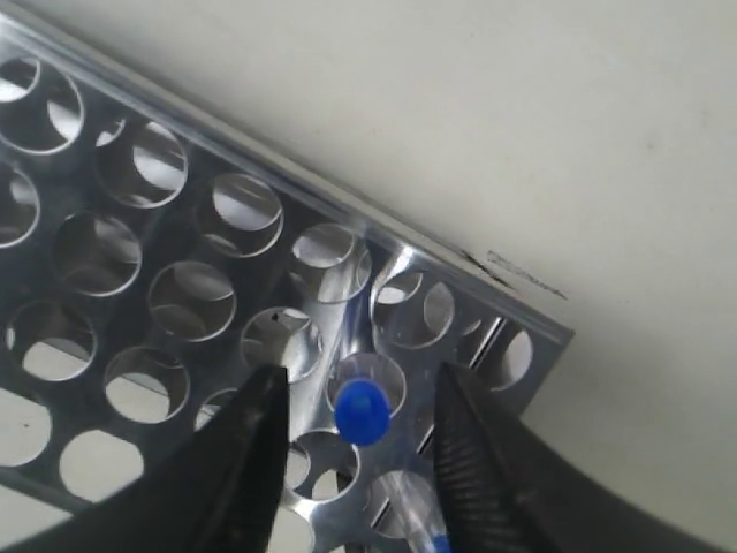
Point 388,277 has a depth from the camera of 5.9 inches.
In this image, point 327,16 is behind point 199,171 by roughly 3.1 inches.
Point 189,365 lies at a distance from point 434,189 of about 5.0 inches.
The range from the camera to point 571,239 is 9.8 inches.
The distance from the camera to point 138,355 comes out to 6.0 inches.
The camera is separated from point 434,189 by 9.3 inches.
